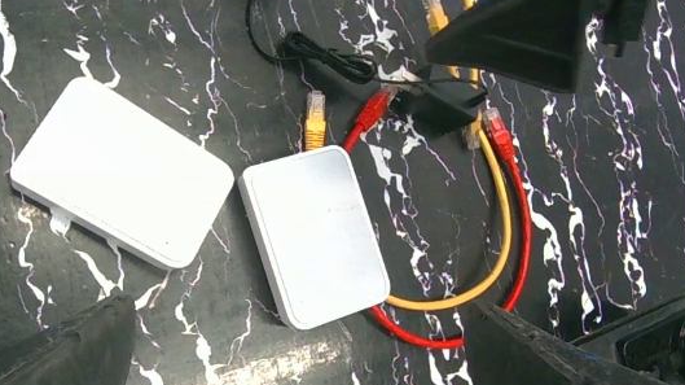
Does the TCP fall short of the yellow plug at column 314, row 116 after 11 cm along its heading? -> yes
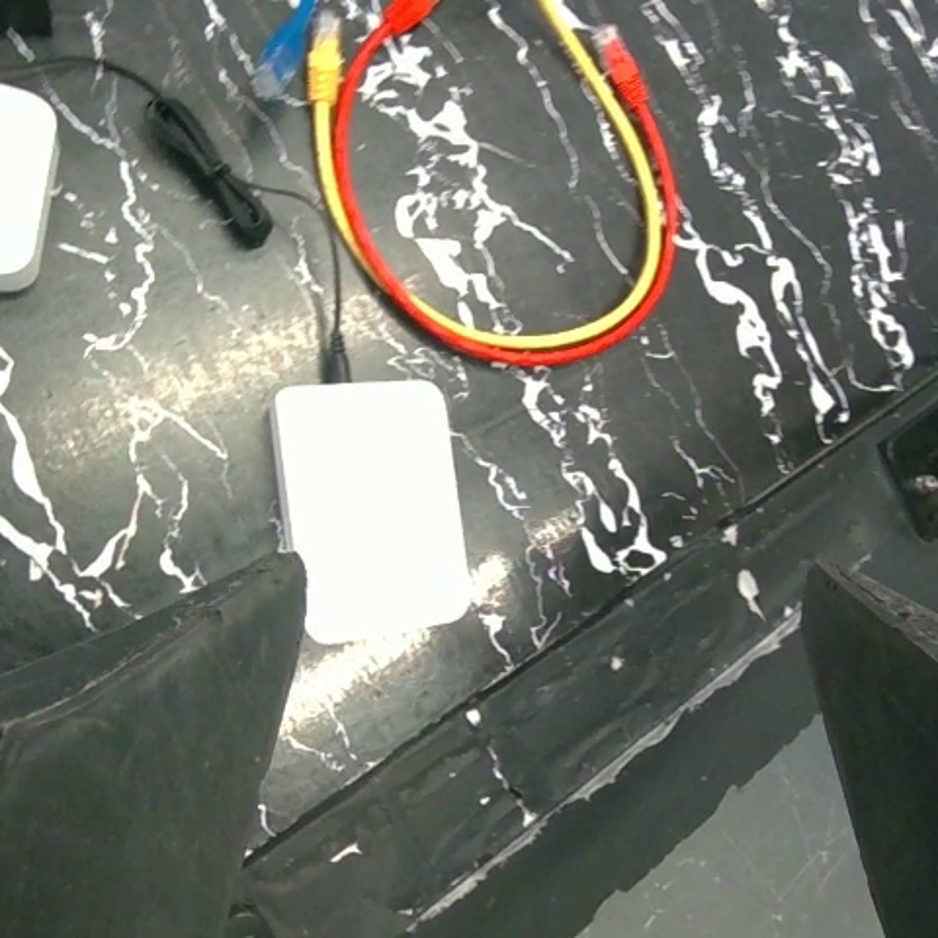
Does the TCP fall short of the blue plug at column 288, row 47 after 50 cm along its heading? -> no
